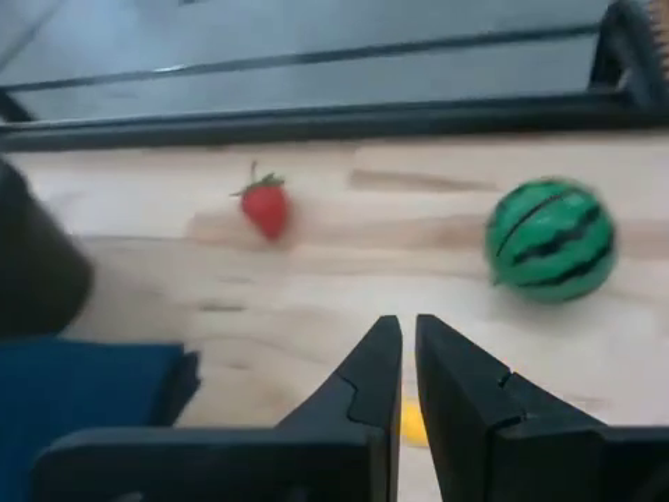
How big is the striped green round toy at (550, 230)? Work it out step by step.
Real size ≈ 5.9 cm
Edges: (550, 179), (550, 303)
Size in pixels = 303 − 179 = 124 px
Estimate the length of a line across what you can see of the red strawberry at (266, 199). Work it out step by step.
Real size ≈ 3.8 cm
Edges: (252, 223), (281, 177)
Size in pixels = √((281 − 252)² + (223 − 177)²) = 54 px
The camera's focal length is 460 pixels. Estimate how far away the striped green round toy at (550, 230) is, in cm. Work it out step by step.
Distance from the camera = focal length × real size ÷ size in pixels = 460 × 5.9 ÷ 124 = 21.9 cm
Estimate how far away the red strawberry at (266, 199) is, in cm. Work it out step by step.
Distance from the camera = focal length × real size ÷ size in pixels = 460 × 3.8 ÷ 54 = 32.4 cm
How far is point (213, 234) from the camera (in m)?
0.332
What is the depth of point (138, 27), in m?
2.546
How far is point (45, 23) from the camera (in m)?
2.907
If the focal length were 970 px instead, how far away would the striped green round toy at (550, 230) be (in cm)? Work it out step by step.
Distance from the camera = focal length × real size ÷ size in pixels = 970 × 5.9 ÷ 124 = 46.2 cm
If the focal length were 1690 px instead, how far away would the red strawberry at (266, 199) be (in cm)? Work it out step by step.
Distance from the camera = focal length × real size ÷ size in pixels = 1690 × 3.8 ÷ 54 = 118.9 cm
